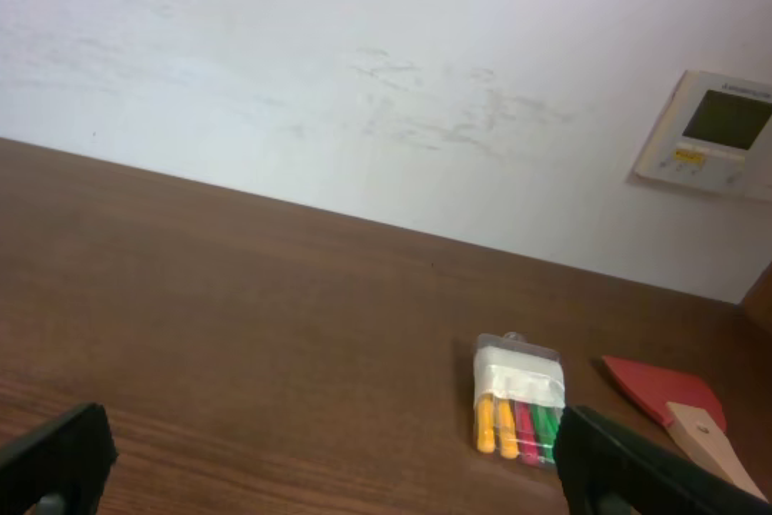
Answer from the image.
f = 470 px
**If someone accidentally deleted half the image and the pale handle survived, which half went, right or left?**
left

**With the gripper at the image centre, which of its sides is more likely to bump the container at (x=519, y=395), left or right?**
right

**Looking at a transparency of this image from its reverse side, is the pale handle to the left or right?**
left

